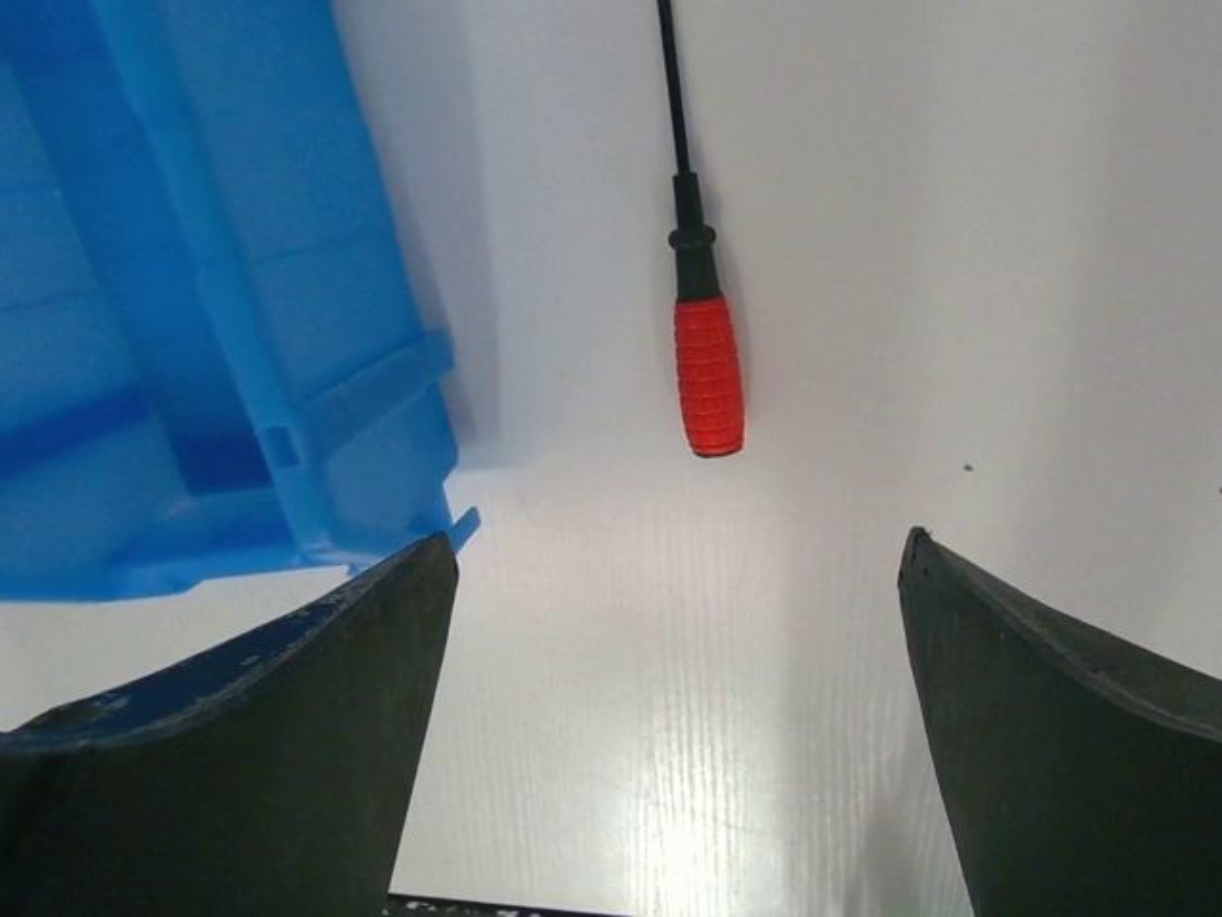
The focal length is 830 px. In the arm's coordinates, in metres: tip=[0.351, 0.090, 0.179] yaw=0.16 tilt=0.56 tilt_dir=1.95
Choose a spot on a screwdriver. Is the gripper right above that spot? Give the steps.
Screwdriver: pixel (703, 325)
Going straight down, the gripper lands at: (738, 363)
Gap right in the picture ≈ -0.012 m
Gap up in the picture ≈ 0.014 m
Picture right, in the arm's axes = (cos(yaw), sin(yaw)) = (cos(0.16), sin(0.16)) = (0.987, 0.159)
Picture up, in the arm's axes = (-sin(yaw), cos(yaw)) = (-0.159, 0.987)
Move = gap right × picture right + gap up × picture up = -0.012 × (0.987, 0.159) + 0.014 × (-0.159, 0.987) = (-0.014, 0.012) m
New position = tip + move = (0.351, 0.090) + (-0.014, 0.012) = (0.337, 0.102) m
Length of the move = √((-0.014)² + 0.012²) = 0.018 m
Lined up (within 0.02 m)? 0.018 < 0.02, so yes
